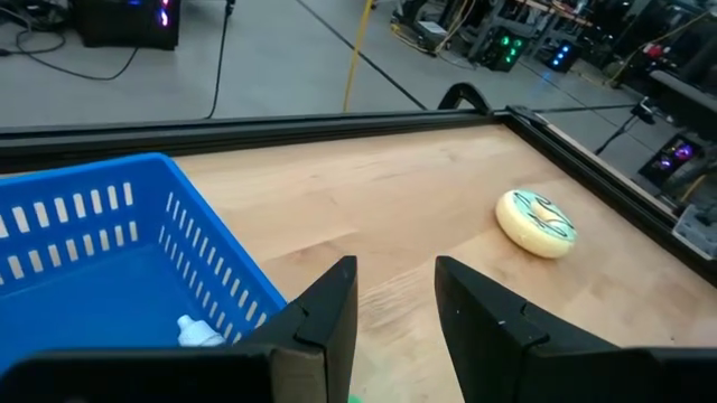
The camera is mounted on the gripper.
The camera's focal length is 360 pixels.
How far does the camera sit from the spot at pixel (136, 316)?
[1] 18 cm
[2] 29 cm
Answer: [1] 18 cm
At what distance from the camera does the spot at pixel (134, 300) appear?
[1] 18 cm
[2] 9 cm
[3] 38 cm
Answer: [1] 18 cm
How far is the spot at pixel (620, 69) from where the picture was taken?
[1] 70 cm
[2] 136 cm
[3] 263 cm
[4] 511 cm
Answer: [4] 511 cm
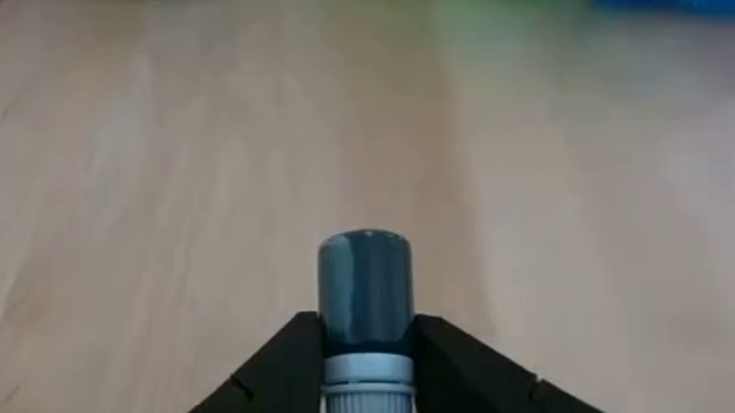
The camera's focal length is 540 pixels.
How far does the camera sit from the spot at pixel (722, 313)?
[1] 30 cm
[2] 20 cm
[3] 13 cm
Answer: [2] 20 cm
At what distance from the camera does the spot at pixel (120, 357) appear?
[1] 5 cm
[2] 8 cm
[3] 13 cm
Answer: [3] 13 cm
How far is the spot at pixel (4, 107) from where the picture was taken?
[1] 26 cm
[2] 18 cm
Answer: [2] 18 cm
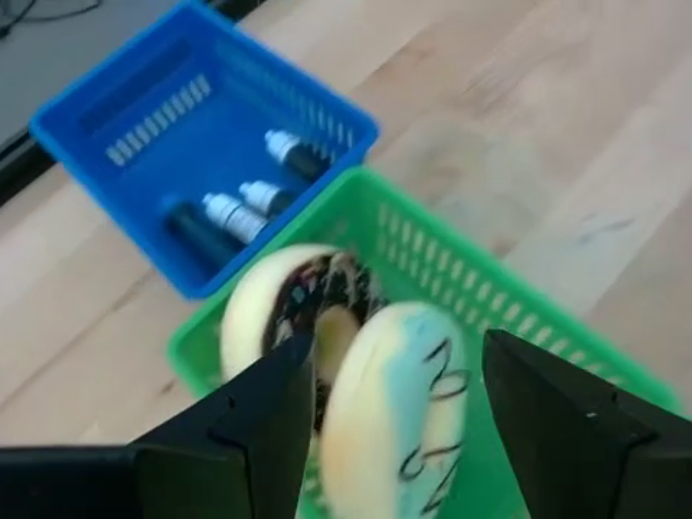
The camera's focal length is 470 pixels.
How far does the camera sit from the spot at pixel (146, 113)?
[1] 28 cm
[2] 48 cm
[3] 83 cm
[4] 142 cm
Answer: [1] 28 cm
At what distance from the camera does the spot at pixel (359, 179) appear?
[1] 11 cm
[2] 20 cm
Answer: [2] 20 cm
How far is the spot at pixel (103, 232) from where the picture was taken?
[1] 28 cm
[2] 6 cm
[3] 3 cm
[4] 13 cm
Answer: [1] 28 cm
